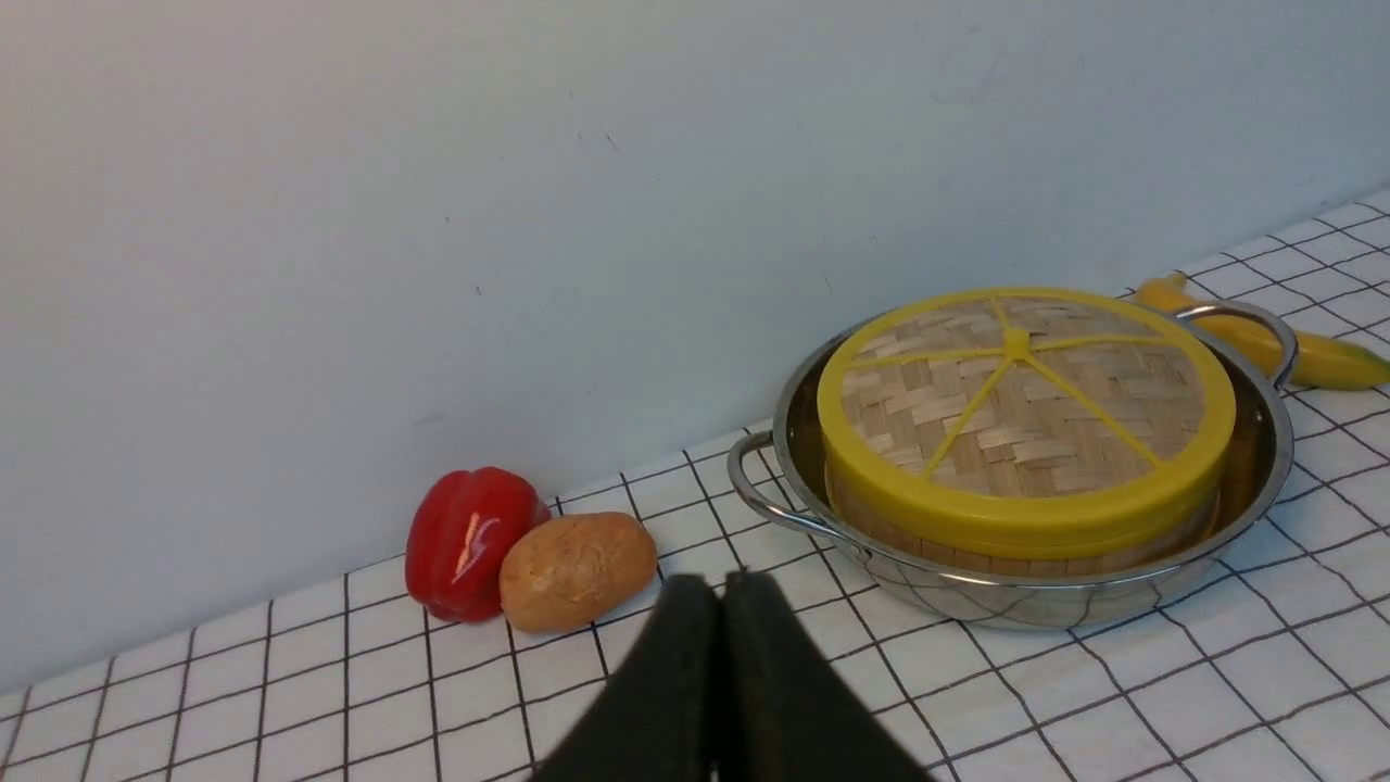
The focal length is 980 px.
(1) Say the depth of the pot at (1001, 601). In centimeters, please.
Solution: about 47.0 centimeters
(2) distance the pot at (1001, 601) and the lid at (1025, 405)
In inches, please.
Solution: about 4.1 inches
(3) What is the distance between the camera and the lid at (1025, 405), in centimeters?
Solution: about 50.7 centimeters
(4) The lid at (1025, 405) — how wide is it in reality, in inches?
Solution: about 8.1 inches
